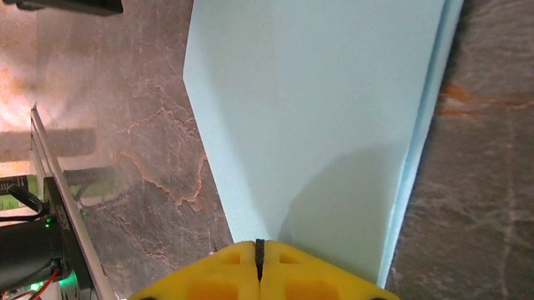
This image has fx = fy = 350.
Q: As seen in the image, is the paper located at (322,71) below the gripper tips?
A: No.
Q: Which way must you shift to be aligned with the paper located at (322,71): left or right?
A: Right.
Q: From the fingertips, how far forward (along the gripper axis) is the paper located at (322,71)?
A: Approximately 1.2 cm.
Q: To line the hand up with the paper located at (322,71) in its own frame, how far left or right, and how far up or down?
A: Right 1.4 cm, up 4.9 cm.
